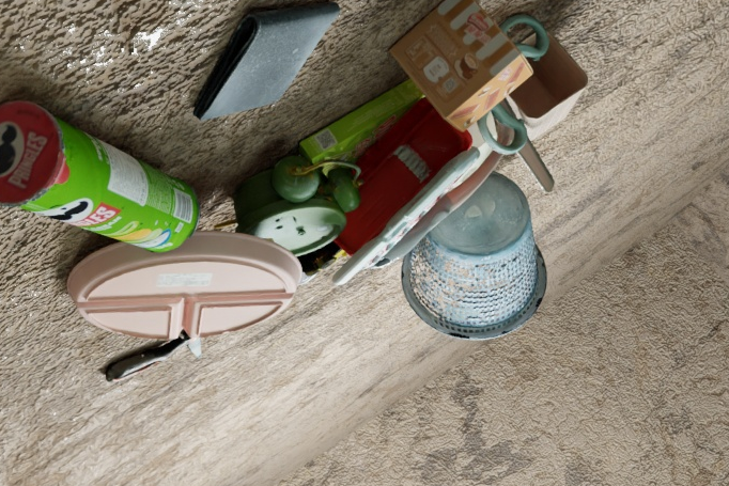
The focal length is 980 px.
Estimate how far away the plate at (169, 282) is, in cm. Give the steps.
Edge pixels: (73, 302), (301, 271)
Physical span: about 22.7 cm
Span in pixels = sqrt((301 - 73)^2 + (302 - 271)^2) = 230 px
Depth = focal length * physical span / span in pixels = 980 * 22.7 / 230 = 96.7 cm
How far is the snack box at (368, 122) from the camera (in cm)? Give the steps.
Edge pixels: (309, 161), (423, 95)
Physical span: about 14.1 cm
Span in pixels = sqrt((423 - 309)^2 + (161 - 95)^2) = 132 px
Depth = focal length * physical span / span in pixels = 980 * 14.1 / 132 = 104.7 cm
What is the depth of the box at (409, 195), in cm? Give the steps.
Edge pixels: (333, 283), (477, 149)
Physical span: about 20.8 cm
Span in pixels = sqrt((477 - 333)^2 + (283 - 149)^2) = 197 px
Depth = focal length * physical span / span in pixels = 980 * 20.8 / 197 = 103.5 cm
